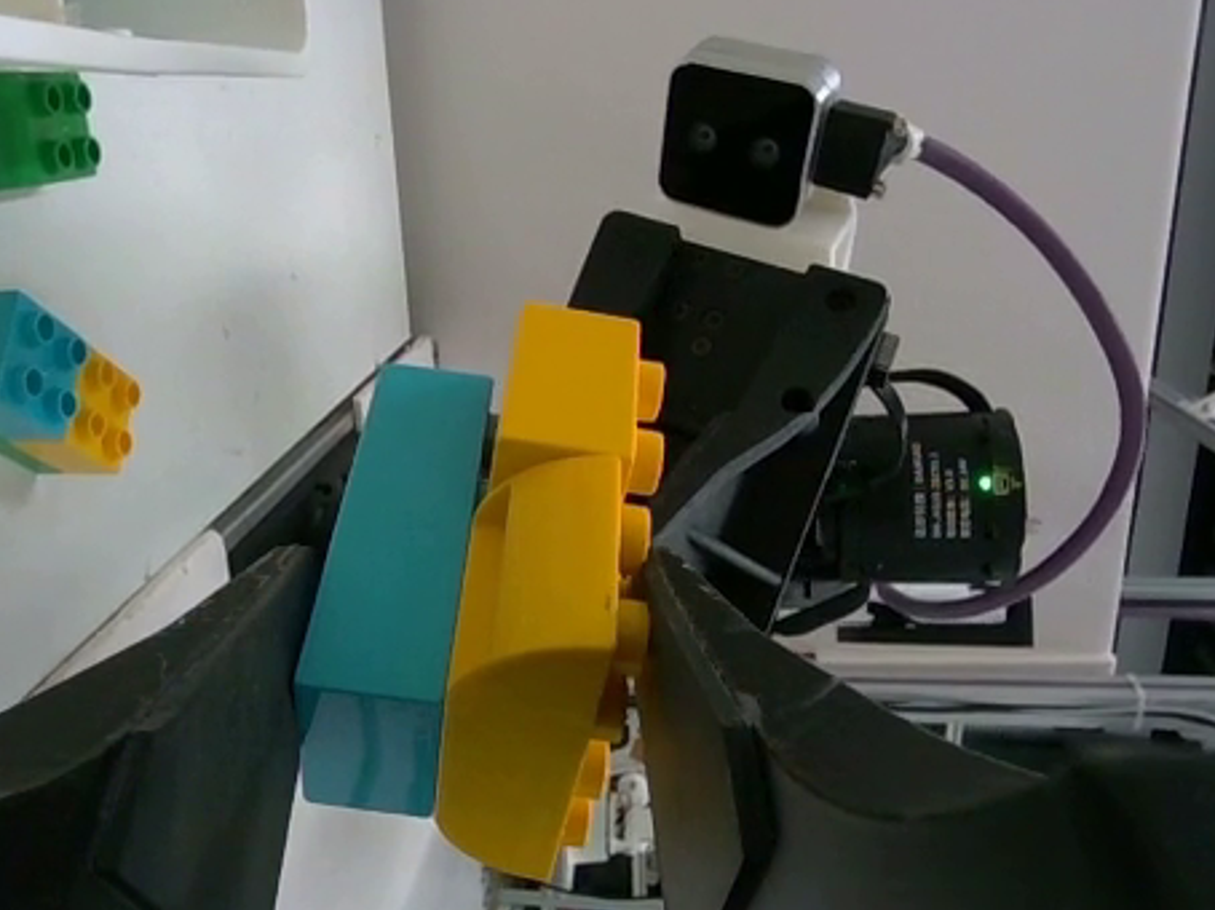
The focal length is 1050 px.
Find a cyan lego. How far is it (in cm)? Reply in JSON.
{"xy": [386, 574], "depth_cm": 14.3}
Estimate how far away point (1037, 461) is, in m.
0.778
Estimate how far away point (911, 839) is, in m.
0.045
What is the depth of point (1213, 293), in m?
3.446
